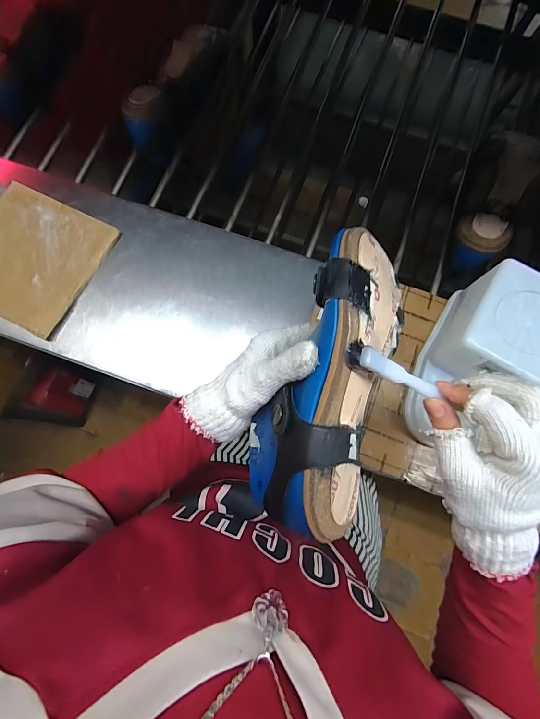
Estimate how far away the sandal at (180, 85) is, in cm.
53.6
